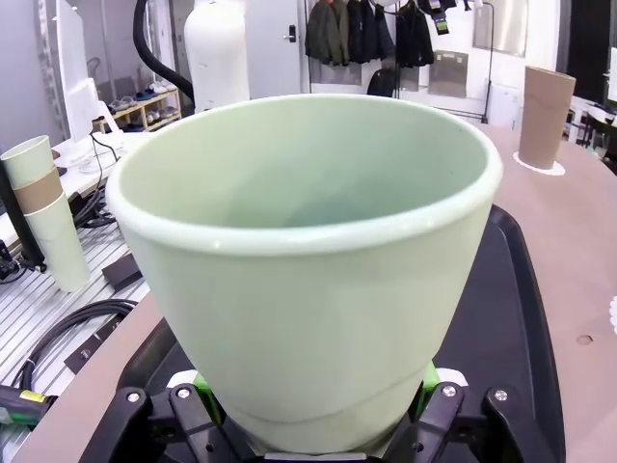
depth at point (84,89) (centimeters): 71.2
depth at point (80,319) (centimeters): 42.7
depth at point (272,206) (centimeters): 11.7
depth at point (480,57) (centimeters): 316.8
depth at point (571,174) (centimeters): 45.9
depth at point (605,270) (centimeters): 26.2
